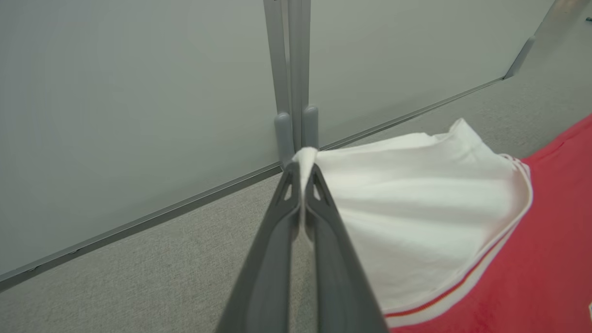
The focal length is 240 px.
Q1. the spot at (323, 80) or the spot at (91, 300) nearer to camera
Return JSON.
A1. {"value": "spot at (91, 300)"}

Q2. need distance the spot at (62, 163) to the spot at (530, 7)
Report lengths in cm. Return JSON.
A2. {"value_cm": 113.7}

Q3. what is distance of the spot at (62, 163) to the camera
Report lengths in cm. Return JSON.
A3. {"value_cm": 39.7}

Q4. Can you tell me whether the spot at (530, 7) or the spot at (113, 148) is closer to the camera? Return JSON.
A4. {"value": "spot at (113, 148)"}

